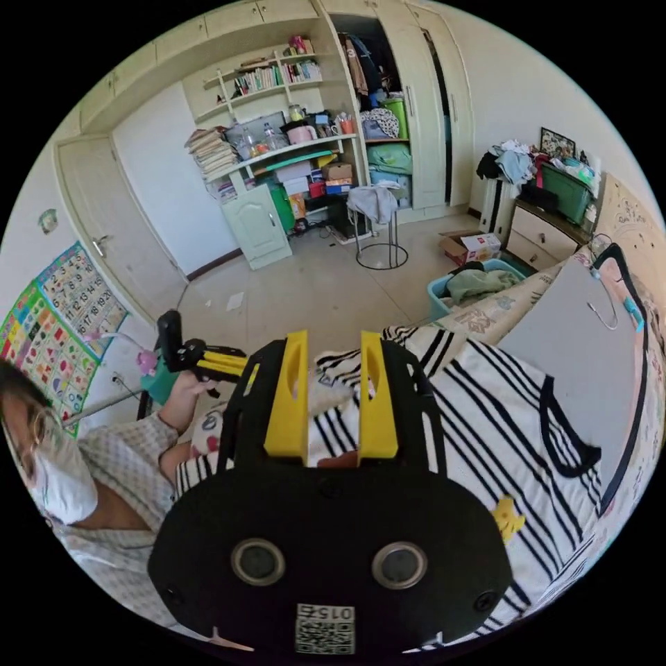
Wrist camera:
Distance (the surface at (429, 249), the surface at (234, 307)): 172 centimeters
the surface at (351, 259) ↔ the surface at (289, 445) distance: 164 centimeters
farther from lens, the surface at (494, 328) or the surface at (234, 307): The surface at (234, 307)
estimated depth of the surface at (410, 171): 136 centimeters
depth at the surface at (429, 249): 143 centimeters
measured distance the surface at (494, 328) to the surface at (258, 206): 175 centimeters
